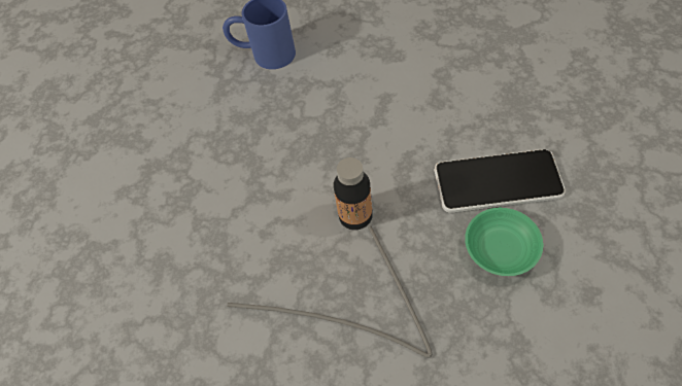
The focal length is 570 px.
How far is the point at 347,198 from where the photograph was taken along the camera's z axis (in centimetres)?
67.1

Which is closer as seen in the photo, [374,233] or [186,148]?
[374,233]

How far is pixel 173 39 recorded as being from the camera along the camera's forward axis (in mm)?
952

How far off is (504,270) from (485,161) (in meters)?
0.161

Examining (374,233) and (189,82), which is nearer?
(374,233)

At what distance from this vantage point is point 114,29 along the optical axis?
97.7cm

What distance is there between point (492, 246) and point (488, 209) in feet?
0.153

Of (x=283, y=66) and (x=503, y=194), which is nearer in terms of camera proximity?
(x=503, y=194)

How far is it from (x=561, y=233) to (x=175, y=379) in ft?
1.618

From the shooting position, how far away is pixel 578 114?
2.635ft

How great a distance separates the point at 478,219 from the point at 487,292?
0.303 ft

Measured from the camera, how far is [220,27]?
95.9 centimetres

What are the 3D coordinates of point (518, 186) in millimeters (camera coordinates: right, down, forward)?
(232, -8, 738)

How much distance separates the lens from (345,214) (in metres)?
0.706

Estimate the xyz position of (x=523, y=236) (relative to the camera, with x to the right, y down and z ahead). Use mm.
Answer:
(227, 54, 701)

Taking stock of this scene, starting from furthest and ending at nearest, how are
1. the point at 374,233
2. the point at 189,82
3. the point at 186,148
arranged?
the point at 189,82 → the point at 186,148 → the point at 374,233

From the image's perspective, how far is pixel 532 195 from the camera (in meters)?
0.730

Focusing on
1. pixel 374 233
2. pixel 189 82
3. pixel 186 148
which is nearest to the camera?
pixel 374 233

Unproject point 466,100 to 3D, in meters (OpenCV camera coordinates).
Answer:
(0.183, -0.135, 0.834)

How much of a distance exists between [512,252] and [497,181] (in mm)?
102

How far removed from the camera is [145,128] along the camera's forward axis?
85.6 centimetres

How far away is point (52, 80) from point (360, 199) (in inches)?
22.17

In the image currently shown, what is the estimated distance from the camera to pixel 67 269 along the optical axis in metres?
0.740
